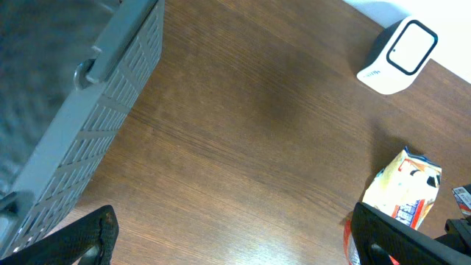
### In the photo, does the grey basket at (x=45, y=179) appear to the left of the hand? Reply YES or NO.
YES.

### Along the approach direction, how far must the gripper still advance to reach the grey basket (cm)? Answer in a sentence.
The gripper's remaining advance to be level with the grey basket is 5 centimeters.

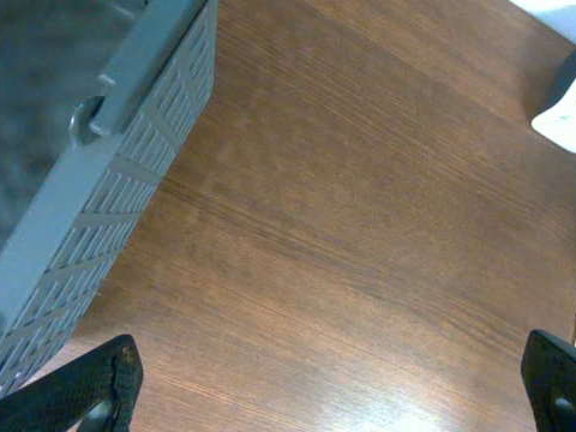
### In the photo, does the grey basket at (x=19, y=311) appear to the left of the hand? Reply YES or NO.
YES.

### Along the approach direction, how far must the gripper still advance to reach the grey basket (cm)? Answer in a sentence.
The gripper's remaining advance to be level with the grey basket is 5 centimeters.

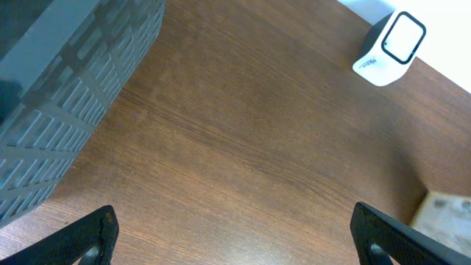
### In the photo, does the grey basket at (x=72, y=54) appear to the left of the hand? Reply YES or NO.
YES.

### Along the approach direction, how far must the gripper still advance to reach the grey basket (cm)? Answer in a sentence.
The gripper's remaining advance to be level with the grey basket is 9 centimeters.

